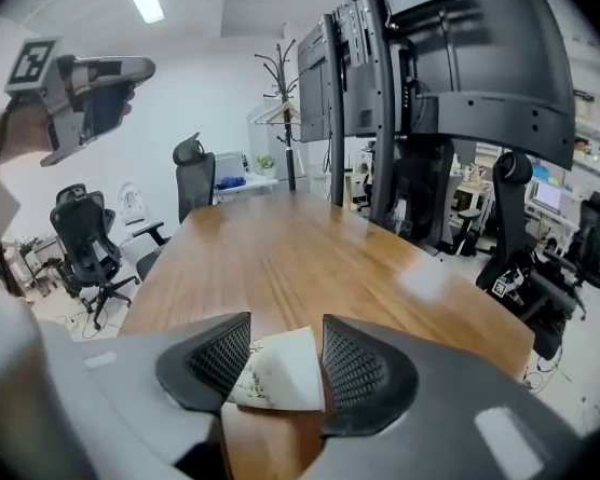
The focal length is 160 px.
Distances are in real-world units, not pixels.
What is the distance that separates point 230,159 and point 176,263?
1018 mm

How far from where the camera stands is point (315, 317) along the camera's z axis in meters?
0.194

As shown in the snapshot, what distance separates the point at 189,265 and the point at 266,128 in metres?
1.496

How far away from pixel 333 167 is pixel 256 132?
142.8 centimetres

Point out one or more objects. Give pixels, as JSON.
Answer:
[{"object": "cup", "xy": [282, 369]}]

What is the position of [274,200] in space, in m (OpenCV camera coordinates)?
(-0.114, -0.181, 0.715)

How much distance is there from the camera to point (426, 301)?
19.5 cm

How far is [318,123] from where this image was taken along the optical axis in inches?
27.06

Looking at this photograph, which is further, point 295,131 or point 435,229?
point 295,131

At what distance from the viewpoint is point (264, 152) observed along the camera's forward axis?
1463mm

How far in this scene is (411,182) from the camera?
80.1 centimetres

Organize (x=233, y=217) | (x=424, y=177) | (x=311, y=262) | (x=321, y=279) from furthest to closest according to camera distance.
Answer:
(x=424, y=177), (x=233, y=217), (x=311, y=262), (x=321, y=279)

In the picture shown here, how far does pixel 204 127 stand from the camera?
1.512 m

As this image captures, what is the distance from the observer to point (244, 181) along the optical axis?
1.048m

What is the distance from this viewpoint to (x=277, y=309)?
20.7cm

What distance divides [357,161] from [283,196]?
144.6 cm

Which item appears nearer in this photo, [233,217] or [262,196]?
[233,217]

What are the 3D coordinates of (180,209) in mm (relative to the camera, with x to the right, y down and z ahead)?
(-834, -214, 963)
